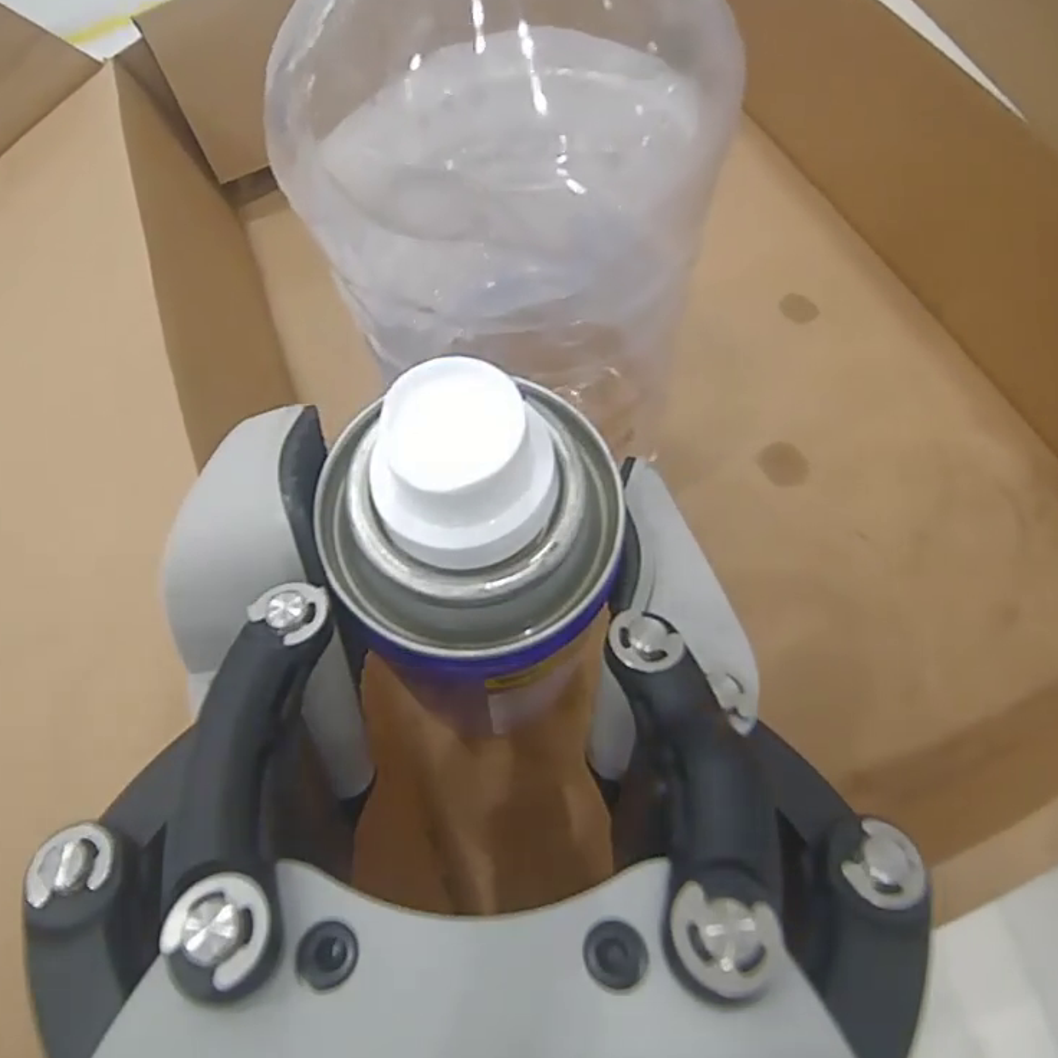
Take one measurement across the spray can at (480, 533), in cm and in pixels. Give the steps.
Actual size ≈ 4.9 cm
Opposite edges: (368, 646), (589, 424)
Size in the image = √((589 − 368)² + (646 − 424)²) = 313 px
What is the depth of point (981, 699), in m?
0.169
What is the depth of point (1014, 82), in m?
0.243
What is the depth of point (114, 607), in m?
0.163
